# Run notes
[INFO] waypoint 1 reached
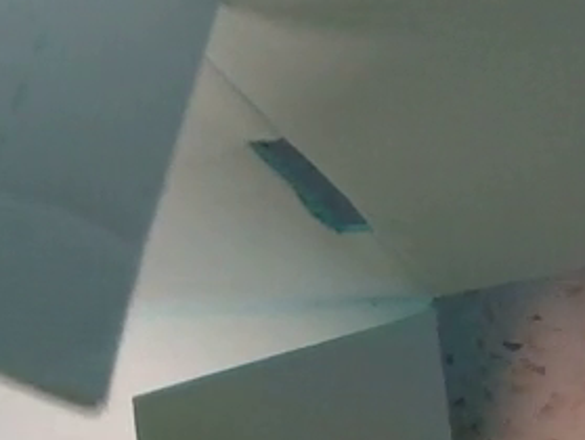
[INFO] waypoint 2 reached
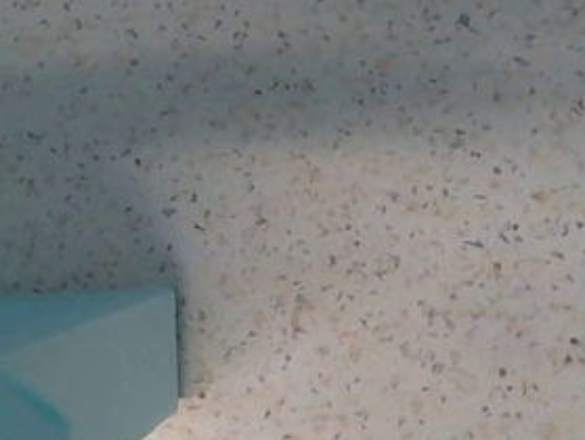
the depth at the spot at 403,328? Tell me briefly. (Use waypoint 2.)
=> 10.0 in or so.
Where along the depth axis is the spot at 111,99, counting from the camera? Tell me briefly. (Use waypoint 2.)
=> Roughly 11.1 in from the viewpoint.
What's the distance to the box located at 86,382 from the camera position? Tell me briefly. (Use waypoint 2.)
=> I'd say 7.9 in.
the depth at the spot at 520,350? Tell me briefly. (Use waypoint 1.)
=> Estimated at 5.1 in.
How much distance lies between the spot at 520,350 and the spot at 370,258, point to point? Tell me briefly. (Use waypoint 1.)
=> It comes to 1.0 in.
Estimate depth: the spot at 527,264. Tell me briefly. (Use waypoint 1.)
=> It's 5.0 in away.
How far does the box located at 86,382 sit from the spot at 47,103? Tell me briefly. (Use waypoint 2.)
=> That's roughly 5.0 in.
